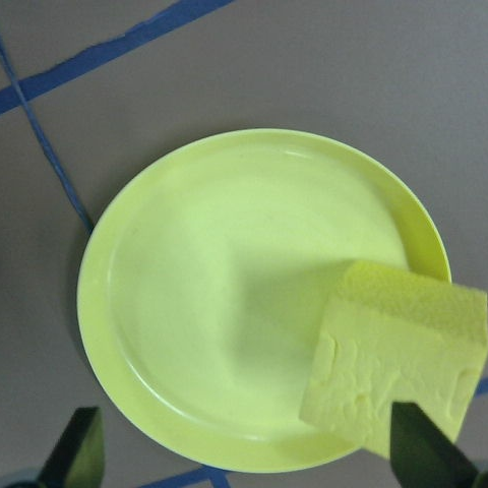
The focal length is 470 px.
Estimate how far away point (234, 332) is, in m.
0.259
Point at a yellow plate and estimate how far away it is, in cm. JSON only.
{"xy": [218, 305], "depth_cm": 25.5}
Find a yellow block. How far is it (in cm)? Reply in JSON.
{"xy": [400, 370], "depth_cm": 19.7}
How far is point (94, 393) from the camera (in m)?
0.281
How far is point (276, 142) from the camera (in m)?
0.226
